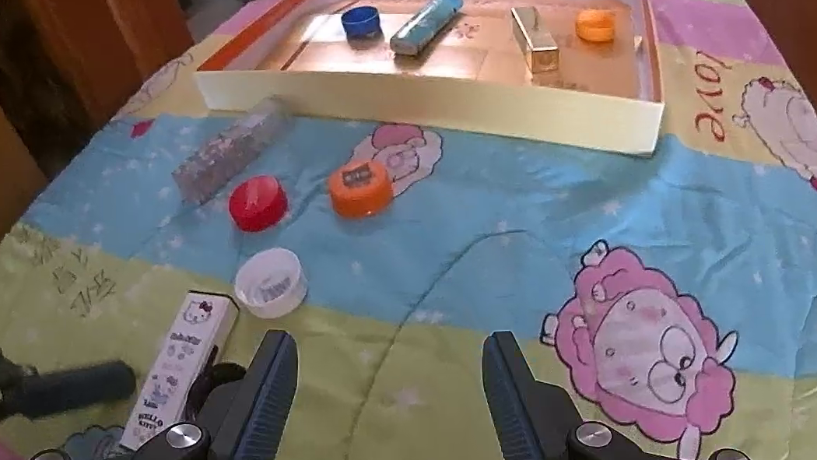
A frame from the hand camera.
If the robot collected items in top-down order as shown in the photo, which of the red cap at pixel column 257, row 202 or the blue cap at pixel column 361, row 23 would be collected earlier? the blue cap
If a loop walks image rows from top to bottom, which of the pale blue tube or the orange cap at pixel column 361, row 188 does it hit last? the orange cap
Is it false that the red cap at pixel column 257, row 202 sits left of the photo's centre? no
With y pointing up, when moving the mouse from the pale blue tube to the orange cap at pixel column 361, row 188, is the vertical offset positive or negative? negative
To slide the pale blue tube until it touches the red cap at pixel column 257, row 202, which way, right or left, must the pale blue tube be pushed as seen in the image? left
